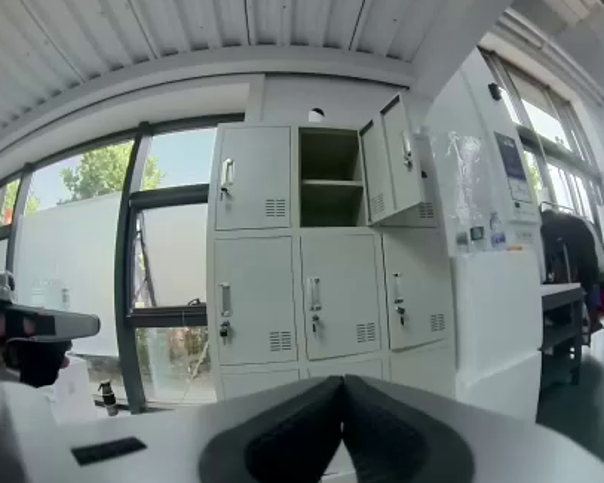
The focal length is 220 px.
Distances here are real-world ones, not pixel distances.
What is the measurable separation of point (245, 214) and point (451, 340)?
908mm

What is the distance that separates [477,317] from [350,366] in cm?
52.7

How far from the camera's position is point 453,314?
0.72 metres

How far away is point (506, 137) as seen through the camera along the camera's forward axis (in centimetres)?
150.8

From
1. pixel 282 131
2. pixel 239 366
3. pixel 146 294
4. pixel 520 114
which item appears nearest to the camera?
pixel 239 366

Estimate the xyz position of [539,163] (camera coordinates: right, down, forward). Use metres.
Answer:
(2.922, -1.115, 1.844)

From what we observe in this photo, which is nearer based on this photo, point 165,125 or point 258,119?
point 258,119

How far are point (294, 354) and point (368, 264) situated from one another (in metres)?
0.40

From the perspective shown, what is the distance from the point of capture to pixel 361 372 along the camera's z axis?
2.193ft

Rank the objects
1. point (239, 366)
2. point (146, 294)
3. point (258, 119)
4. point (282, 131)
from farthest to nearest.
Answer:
point (146, 294) > point (258, 119) > point (282, 131) > point (239, 366)

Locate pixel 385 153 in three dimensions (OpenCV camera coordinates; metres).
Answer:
(0.279, -0.314, 0.727)

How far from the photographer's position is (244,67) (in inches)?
55.45

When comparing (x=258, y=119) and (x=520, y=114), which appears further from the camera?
(x=520, y=114)

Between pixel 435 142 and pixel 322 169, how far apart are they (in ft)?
1.90

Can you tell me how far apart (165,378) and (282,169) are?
1703 mm

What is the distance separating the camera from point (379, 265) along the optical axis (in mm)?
753

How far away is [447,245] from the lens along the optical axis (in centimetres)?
77.7

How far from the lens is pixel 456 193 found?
2.887 ft

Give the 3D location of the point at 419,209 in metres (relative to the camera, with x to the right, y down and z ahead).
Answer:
(0.457, -0.135, 0.808)

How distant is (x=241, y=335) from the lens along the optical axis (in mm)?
696

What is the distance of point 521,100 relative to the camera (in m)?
2.04

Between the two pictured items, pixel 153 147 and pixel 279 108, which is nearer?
pixel 279 108

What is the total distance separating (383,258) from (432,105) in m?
1.60
